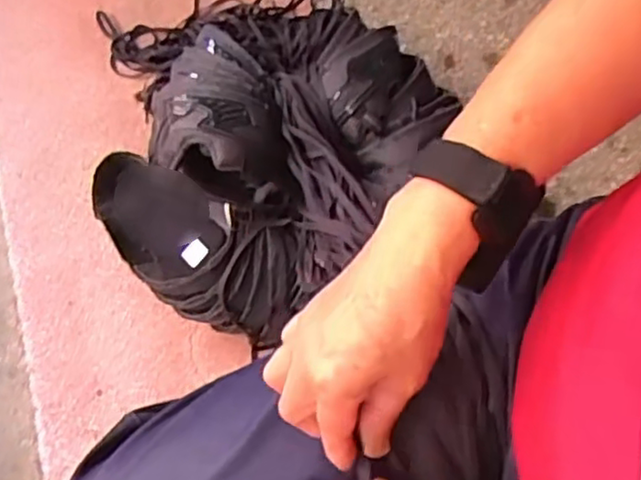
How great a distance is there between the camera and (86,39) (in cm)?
100.5

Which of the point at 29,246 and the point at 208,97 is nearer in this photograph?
the point at 208,97

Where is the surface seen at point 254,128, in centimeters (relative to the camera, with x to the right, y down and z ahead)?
(-6.8, -11.5, 69.9)

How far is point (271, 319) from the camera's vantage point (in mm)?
764

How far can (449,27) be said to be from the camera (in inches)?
40.80

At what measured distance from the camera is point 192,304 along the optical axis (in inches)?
30.33

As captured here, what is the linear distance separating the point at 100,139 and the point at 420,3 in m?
0.523

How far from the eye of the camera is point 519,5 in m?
1.056

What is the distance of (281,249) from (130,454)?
372 millimetres

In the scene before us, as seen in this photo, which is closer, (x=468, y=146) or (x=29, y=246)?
(x=468, y=146)

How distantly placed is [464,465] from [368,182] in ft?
1.371

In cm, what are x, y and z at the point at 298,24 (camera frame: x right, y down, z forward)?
(-3.3, -31.4, 98.7)

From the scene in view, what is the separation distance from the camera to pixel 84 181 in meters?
0.939

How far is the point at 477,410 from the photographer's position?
38.4 centimetres

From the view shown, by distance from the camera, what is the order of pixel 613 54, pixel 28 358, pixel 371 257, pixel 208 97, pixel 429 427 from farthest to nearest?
pixel 28 358 > pixel 208 97 > pixel 429 427 > pixel 371 257 > pixel 613 54

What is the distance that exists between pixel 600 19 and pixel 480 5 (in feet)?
2.655

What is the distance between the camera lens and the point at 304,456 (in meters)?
0.382

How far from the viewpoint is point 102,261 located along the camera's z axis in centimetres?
90.2

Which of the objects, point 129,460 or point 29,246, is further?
point 29,246

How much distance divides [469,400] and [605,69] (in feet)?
0.627

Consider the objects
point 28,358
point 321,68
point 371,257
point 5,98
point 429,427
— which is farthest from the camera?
point 5,98

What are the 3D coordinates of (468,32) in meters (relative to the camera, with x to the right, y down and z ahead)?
(0.227, -0.317, 1.037)

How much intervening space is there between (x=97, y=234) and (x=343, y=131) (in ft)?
1.233
